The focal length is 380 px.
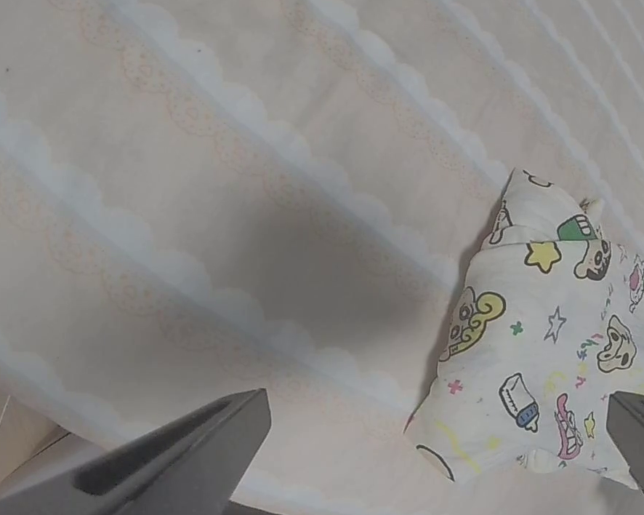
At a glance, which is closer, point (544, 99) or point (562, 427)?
point (562, 427)

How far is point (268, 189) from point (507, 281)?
0.428 ft

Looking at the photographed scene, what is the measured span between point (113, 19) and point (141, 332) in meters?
0.140

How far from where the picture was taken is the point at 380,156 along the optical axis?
19.8cm

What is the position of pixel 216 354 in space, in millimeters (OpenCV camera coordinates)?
(-49, 45, 178)

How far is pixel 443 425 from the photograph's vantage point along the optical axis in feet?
0.586

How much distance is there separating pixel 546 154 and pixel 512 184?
0.193ft

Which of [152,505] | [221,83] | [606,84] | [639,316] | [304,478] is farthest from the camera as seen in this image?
[606,84]

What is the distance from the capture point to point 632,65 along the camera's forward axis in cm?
28.5

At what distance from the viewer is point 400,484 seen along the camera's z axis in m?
0.216

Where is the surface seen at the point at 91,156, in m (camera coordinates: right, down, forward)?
(-0.102, -0.040, 0.155)

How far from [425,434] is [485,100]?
21.0 cm

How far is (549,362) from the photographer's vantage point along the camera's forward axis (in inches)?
7.70

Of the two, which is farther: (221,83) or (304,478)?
(304,478)

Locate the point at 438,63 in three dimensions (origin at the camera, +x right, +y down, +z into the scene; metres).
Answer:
(0.067, -0.120, 0.207)

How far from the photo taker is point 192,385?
17.5 cm

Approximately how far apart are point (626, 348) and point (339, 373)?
21.0 centimetres

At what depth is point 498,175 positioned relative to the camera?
22.6 cm

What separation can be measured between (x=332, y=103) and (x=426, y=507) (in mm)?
258

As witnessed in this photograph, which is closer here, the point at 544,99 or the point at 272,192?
the point at 272,192

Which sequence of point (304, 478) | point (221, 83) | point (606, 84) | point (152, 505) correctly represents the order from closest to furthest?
point (152, 505) < point (221, 83) < point (304, 478) < point (606, 84)

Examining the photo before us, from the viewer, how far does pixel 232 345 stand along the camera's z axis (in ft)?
0.590

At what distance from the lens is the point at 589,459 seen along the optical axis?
0.719ft
